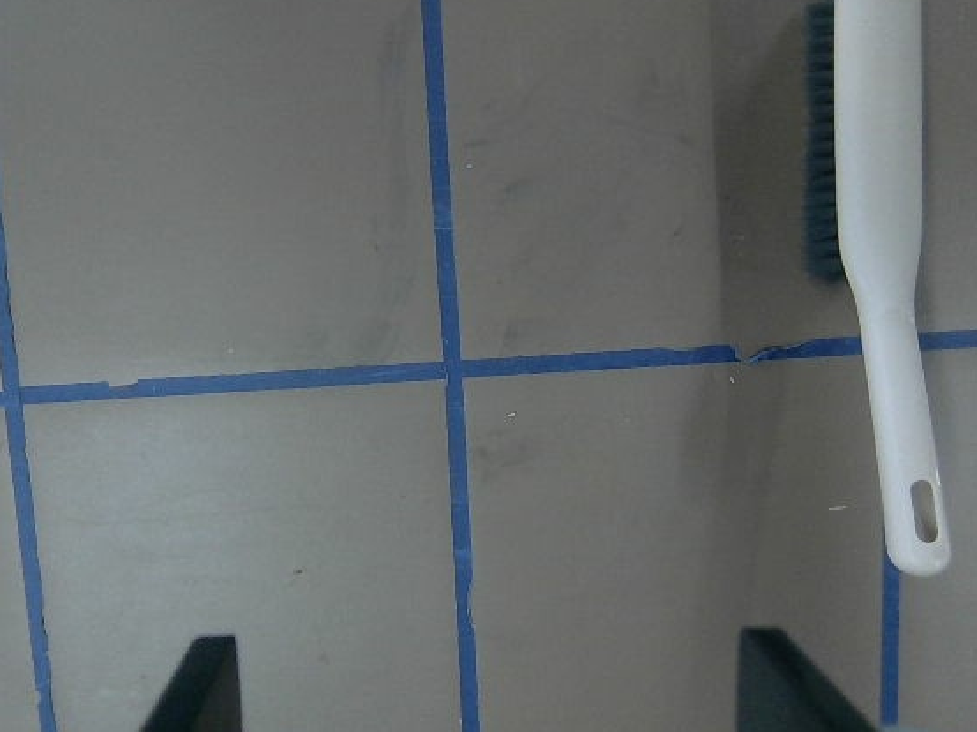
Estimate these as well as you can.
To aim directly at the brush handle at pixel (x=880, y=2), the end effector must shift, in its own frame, up.
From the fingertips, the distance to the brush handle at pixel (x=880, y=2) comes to 362 mm.
